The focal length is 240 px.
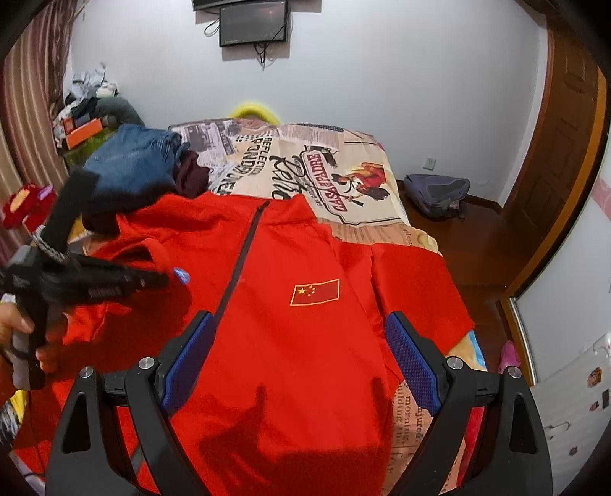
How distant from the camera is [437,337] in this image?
0.763ft

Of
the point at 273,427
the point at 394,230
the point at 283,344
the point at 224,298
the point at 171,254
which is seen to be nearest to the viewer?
the point at 273,427

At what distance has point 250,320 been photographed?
25.0cm

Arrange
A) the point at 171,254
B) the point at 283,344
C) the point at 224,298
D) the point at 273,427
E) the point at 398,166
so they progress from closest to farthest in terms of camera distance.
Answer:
the point at 273,427 < the point at 283,344 < the point at 224,298 < the point at 171,254 < the point at 398,166

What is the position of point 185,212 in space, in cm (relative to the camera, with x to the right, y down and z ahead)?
(-19.3, -7.0, 36.8)

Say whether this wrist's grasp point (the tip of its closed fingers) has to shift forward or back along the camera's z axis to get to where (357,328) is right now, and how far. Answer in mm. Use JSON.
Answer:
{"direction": "forward", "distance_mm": 87}

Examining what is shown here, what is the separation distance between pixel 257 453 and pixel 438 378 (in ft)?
0.466

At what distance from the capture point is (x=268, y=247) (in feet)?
1.154

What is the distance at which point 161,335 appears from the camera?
229 mm

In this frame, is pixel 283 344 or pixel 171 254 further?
pixel 171 254

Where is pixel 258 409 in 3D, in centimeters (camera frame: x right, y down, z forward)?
(-3.2, 12.8, 16.1)

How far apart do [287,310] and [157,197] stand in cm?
31.1

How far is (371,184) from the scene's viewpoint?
1.954 ft

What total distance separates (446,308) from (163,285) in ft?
1.212

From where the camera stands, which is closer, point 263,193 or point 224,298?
point 224,298

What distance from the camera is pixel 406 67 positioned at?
96.2cm

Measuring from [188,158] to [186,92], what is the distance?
119.6 cm

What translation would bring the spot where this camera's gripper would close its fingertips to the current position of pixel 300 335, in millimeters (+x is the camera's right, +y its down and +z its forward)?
(1, 46, 99)

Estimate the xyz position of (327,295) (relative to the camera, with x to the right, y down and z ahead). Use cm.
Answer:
(3.4, 4.8, 26.7)

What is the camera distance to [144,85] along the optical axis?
1066 millimetres

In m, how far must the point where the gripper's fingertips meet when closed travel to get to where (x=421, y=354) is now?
0.070

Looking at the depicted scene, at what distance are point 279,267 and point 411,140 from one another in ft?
4.865

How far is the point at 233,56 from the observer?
1.000m

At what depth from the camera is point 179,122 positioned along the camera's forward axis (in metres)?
1.308

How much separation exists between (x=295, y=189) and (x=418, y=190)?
1086 millimetres

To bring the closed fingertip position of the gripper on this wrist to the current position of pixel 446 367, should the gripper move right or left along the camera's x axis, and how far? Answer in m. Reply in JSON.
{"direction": "right", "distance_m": 0.053}

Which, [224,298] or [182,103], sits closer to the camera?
[224,298]
